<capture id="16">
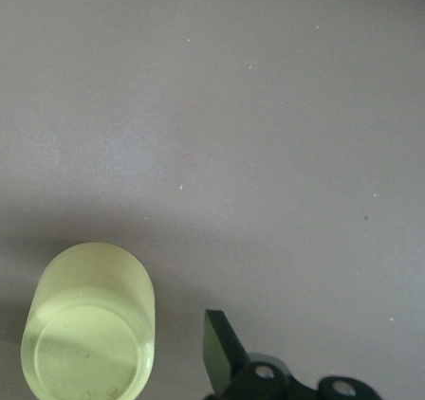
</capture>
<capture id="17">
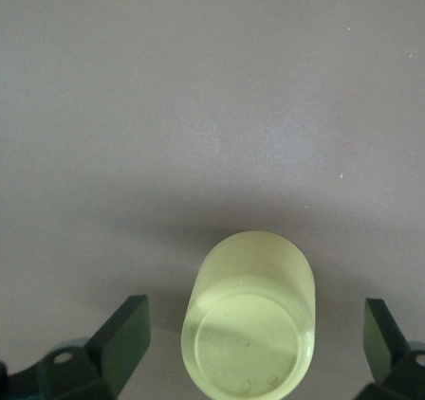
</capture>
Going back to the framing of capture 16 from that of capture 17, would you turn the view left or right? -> right
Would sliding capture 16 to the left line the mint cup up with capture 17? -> no
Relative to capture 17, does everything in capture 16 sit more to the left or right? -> left
